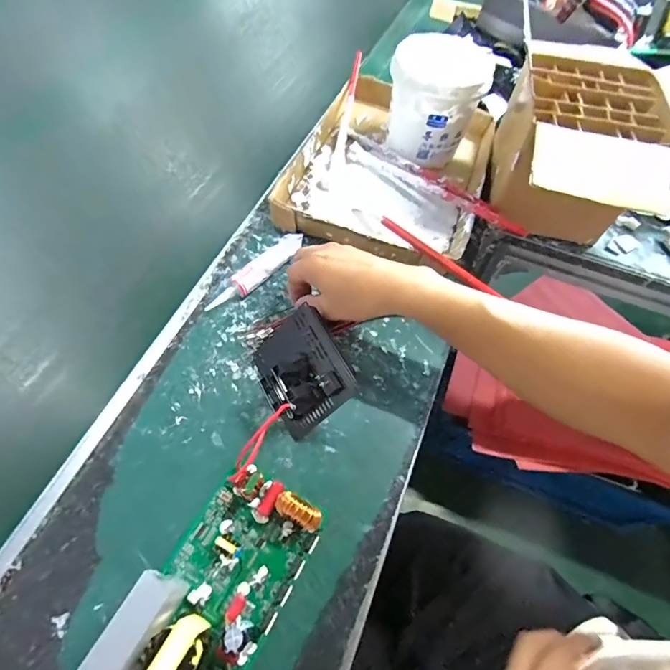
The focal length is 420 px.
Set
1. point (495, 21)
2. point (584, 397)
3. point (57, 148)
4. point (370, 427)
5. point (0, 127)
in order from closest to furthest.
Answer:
point (584, 397) → point (370, 427) → point (495, 21) → point (0, 127) → point (57, 148)

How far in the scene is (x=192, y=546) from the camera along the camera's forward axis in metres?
0.34

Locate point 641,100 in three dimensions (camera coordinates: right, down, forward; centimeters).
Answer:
(34.3, -26.3, 46.5)

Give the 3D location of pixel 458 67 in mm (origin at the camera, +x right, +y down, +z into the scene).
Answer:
(152, -331, 514)

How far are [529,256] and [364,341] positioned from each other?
0.28 m

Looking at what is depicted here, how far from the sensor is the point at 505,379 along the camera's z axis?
1.174ft

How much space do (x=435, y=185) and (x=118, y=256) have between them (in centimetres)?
149.9

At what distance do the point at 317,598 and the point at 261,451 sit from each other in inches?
4.97

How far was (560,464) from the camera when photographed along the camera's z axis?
79.0cm

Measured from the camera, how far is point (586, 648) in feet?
1.03

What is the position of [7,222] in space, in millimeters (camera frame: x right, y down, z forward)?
(-1177, -404, 1494)

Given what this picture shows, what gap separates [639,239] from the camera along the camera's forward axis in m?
0.54

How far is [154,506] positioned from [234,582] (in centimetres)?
9.5

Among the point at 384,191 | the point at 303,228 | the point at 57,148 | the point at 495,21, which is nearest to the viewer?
the point at 303,228

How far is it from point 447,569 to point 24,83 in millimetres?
1857

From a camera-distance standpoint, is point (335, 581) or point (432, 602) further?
point (432, 602)

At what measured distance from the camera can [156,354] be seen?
434mm

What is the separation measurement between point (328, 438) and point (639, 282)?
17.44 inches

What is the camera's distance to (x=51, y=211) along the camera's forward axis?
1.58m

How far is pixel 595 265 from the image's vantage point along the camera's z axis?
1.730ft

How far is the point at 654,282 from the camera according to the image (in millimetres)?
515

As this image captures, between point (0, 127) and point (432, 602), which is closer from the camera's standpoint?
point (432, 602)

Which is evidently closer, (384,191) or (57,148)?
(384,191)
